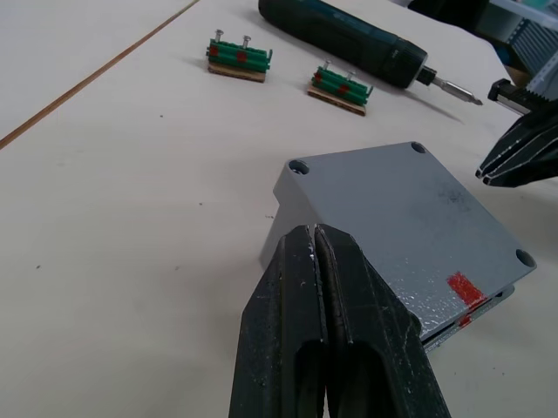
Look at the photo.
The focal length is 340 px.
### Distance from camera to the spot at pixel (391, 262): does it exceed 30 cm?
No

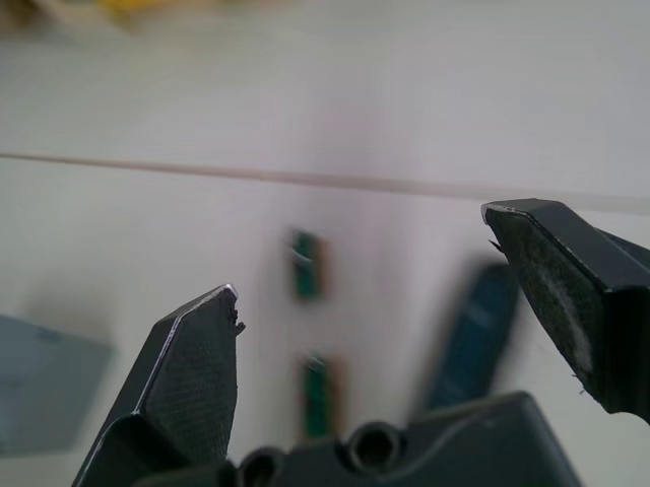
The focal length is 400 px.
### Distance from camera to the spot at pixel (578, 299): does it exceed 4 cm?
Yes

